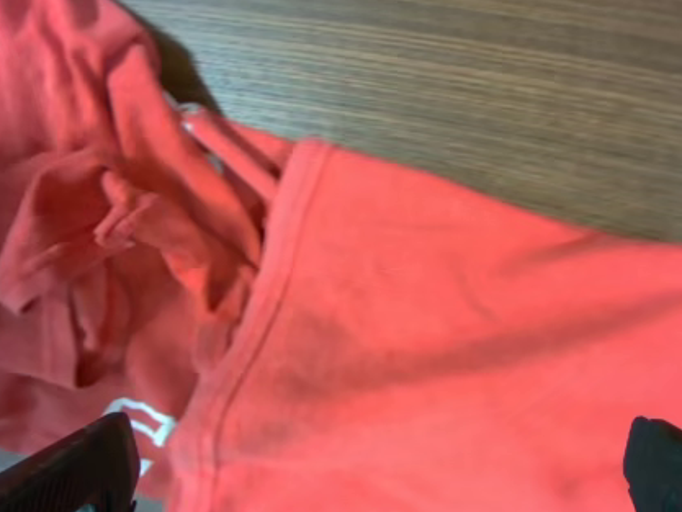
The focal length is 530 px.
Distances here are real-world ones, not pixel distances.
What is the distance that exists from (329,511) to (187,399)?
85 mm

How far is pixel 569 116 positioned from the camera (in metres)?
0.219

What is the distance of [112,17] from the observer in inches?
10.37

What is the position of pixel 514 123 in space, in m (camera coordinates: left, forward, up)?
(-0.076, 0.226, 0.058)

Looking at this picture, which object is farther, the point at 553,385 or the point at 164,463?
the point at 164,463

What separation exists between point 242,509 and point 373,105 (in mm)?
197

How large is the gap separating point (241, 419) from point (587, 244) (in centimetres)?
17.3

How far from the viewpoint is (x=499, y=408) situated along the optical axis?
221mm

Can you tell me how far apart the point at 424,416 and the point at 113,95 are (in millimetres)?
209

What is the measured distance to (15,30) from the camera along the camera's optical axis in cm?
25.9

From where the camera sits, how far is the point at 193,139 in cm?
26.5

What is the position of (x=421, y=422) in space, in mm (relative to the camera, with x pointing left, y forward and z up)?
(-35, 229, -72)

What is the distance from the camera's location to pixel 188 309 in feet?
0.856

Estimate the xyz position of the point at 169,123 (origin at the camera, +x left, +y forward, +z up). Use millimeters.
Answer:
(81, 260, 63)

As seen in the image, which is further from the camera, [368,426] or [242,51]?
[242,51]

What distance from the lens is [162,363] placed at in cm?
26.4

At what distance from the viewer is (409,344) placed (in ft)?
0.765

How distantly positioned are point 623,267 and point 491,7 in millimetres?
128

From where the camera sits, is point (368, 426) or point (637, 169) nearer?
point (637, 169)

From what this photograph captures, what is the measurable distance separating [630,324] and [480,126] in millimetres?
106

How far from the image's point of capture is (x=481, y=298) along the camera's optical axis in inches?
8.98
